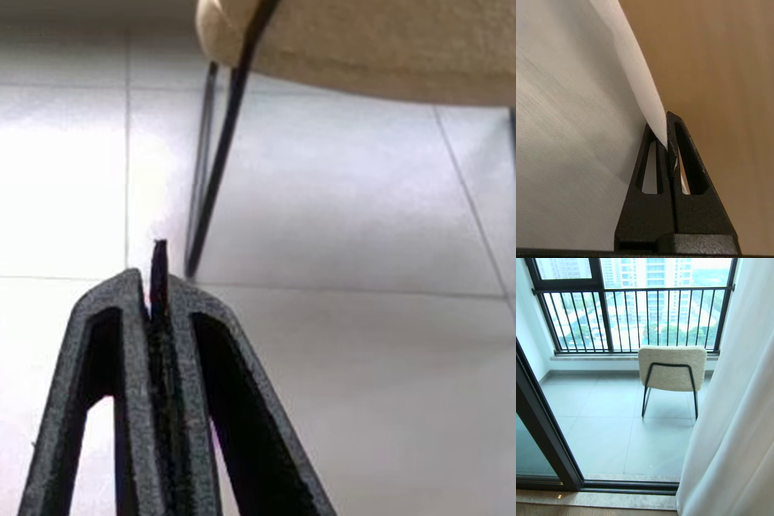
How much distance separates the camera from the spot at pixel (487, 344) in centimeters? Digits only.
170
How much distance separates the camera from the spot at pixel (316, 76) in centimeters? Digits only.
155
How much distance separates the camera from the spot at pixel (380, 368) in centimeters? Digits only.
163
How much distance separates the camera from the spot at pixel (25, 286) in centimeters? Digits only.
169
